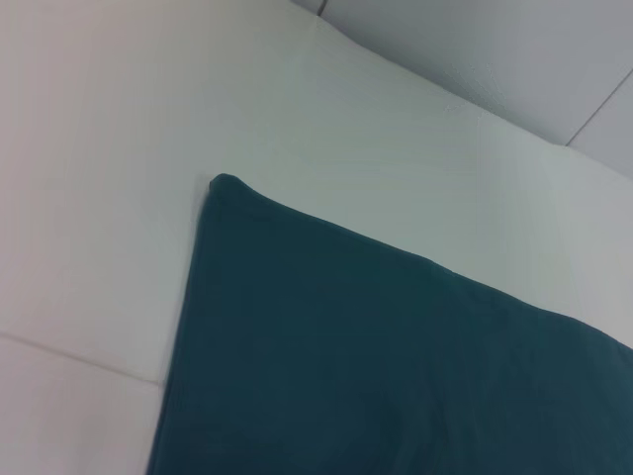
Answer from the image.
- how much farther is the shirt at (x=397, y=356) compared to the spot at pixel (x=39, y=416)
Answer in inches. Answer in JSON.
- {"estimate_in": 4.7}
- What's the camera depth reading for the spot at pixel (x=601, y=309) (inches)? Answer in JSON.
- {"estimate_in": 21.3}
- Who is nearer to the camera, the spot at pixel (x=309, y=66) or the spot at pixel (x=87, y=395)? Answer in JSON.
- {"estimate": "spot at pixel (x=87, y=395)"}
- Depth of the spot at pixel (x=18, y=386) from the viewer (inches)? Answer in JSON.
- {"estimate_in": 10.2}
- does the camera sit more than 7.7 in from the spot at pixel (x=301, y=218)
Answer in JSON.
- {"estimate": true}
